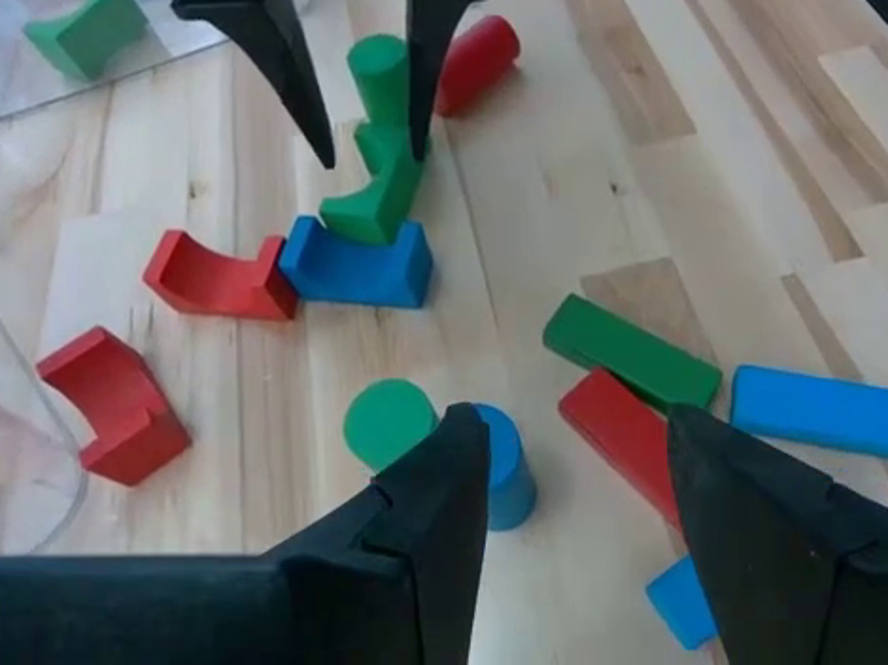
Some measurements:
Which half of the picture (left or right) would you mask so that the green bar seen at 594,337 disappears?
Right

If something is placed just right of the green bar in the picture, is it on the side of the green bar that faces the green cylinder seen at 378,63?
No

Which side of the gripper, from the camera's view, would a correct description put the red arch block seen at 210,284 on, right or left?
Left

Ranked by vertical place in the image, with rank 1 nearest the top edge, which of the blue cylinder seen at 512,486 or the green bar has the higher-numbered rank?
The blue cylinder

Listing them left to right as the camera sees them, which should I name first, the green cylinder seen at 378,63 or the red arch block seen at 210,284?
The red arch block

